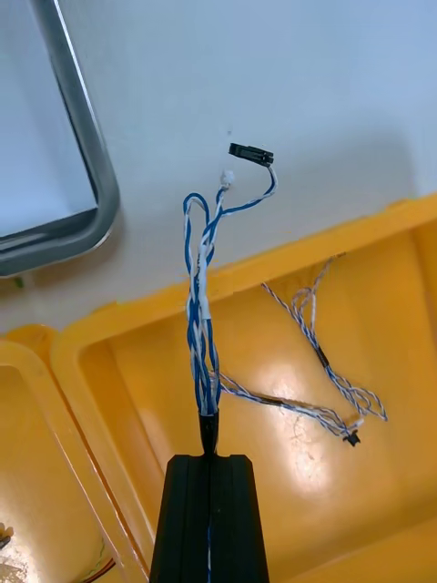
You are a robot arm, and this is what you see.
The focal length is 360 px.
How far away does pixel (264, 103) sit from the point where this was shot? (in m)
0.263 metres
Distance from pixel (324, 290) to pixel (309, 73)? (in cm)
16.5 centimetres
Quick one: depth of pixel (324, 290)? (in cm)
29.4 centimetres
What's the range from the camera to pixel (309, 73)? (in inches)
10.4 inches
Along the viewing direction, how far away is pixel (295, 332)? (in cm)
29.7 centimetres
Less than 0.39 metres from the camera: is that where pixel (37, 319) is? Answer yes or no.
Yes
